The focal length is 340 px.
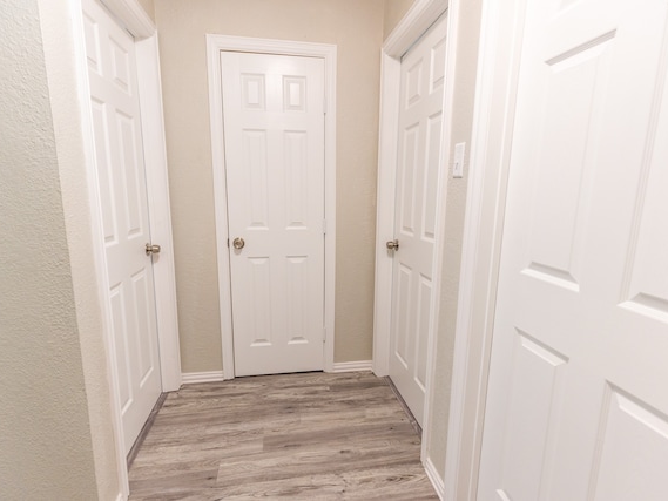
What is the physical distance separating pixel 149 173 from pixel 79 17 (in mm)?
877

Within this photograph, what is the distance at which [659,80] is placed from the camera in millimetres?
640

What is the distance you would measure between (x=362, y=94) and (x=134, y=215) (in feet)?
4.73

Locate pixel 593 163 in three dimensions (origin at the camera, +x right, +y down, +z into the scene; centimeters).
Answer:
(60, -20, 77)

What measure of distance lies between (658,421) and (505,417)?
1.55 feet

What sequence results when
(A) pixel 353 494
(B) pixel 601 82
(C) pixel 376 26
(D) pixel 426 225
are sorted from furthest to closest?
1. (C) pixel 376 26
2. (D) pixel 426 225
3. (A) pixel 353 494
4. (B) pixel 601 82

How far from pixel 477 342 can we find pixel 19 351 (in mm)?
1473

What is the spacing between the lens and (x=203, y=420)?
1.83m

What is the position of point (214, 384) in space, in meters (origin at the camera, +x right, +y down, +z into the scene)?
(-0.77, 0.86, 2.16)

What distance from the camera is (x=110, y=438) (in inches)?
48.9

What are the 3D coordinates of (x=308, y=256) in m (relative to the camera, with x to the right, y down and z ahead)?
(-0.17, 0.04, 2.16)

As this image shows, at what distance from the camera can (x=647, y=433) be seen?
26.6 inches

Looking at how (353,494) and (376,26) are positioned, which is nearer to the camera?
(353,494)

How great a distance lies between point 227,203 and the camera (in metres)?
2.01

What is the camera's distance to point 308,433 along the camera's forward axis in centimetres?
173

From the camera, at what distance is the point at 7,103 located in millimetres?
943

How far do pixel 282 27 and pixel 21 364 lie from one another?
1957mm

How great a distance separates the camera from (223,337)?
214 cm

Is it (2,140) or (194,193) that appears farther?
(194,193)

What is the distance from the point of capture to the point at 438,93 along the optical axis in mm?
1482

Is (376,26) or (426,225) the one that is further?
(376,26)

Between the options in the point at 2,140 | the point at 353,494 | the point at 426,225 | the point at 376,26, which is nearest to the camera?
the point at 2,140

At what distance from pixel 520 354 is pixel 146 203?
6.17 ft
